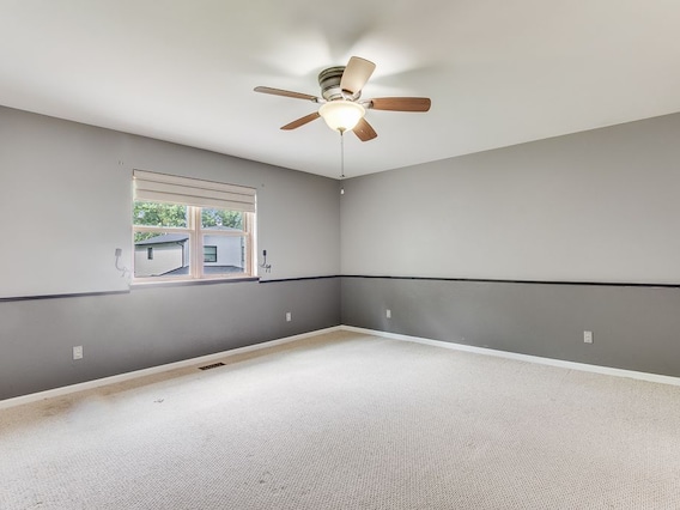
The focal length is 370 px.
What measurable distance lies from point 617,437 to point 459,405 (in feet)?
3.32

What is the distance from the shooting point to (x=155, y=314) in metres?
3.87

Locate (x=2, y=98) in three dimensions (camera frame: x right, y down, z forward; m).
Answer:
(-2.64, -1.23, 2.91)

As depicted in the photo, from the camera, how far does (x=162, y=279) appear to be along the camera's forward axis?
158 inches

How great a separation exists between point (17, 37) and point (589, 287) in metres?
4.94

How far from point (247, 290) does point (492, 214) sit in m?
3.18

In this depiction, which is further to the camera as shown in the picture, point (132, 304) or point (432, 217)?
point (432, 217)

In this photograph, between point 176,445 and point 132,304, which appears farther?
point 132,304

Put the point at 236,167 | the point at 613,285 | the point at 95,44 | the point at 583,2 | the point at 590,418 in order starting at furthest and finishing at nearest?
the point at 236,167 > the point at 613,285 > the point at 590,418 > the point at 95,44 > the point at 583,2

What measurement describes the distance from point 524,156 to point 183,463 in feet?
14.2

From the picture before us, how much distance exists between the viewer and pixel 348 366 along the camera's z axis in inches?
155

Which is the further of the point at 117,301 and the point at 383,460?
the point at 117,301

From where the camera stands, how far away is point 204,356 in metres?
4.25

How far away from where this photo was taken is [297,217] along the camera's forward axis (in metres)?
5.33

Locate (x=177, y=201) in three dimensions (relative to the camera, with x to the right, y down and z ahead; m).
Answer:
(-1.77, -0.58, 4.04)

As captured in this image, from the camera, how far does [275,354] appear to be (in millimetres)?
4449

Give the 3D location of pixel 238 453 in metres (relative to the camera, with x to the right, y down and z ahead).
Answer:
(-0.61, 1.19, 2.22)

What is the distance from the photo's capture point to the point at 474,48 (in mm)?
2239

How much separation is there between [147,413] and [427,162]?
4.20 metres

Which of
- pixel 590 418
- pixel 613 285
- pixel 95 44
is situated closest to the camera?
pixel 95 44

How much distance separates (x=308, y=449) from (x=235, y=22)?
2496mm

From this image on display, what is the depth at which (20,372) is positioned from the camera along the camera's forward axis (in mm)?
3083

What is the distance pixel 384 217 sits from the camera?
543 centimetres
